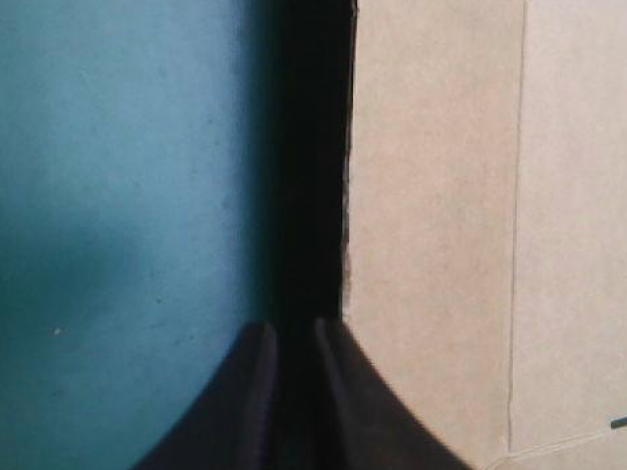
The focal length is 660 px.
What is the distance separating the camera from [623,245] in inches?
11.09

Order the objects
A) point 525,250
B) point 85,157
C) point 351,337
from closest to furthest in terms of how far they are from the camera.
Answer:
point 351,337 < point 85,157 < point 525,250

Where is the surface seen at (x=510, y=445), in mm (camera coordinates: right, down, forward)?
(75, 80, 264)

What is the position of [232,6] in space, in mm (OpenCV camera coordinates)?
(-24, -67, 191)

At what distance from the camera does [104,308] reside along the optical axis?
185mm

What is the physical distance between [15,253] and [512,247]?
17.1cm

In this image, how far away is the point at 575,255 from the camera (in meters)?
0.269

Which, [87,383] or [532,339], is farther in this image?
[532,339]

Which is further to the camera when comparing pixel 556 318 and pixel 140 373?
pixel 556 318

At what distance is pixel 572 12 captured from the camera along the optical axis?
0.827 ft

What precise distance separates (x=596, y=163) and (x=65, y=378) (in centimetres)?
21.1

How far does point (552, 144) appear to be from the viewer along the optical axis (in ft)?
0.839

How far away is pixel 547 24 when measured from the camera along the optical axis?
0.247 metres

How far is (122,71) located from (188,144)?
2.7cm

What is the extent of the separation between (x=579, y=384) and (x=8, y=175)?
9.01 inches

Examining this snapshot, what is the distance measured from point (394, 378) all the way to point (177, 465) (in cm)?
13.4

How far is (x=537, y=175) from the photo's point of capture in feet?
0.833

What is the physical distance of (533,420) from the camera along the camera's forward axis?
269 millimetres

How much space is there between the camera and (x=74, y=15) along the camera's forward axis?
17.1 centimetres

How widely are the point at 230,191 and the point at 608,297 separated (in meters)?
0.172

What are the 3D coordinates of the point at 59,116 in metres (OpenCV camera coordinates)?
(-0.067, -0.031, 0.173)

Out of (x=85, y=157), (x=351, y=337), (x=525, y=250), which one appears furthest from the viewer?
(x=525, y=250)

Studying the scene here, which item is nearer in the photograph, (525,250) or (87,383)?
(87,383)
